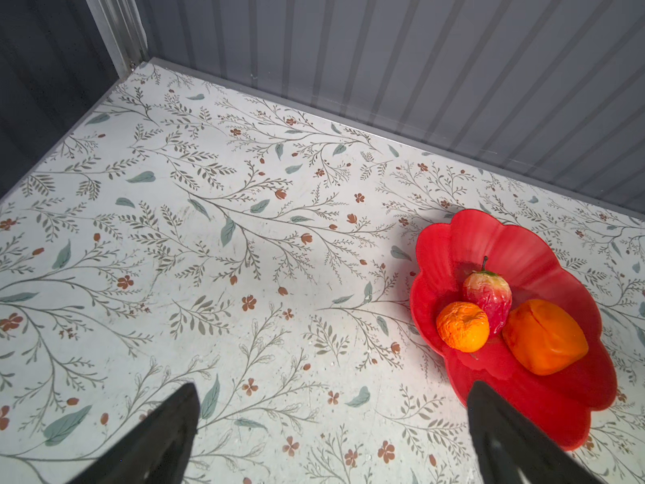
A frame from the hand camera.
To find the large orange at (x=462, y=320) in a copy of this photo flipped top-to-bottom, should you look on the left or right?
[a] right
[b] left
a
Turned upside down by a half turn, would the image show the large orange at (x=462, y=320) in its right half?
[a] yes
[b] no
b
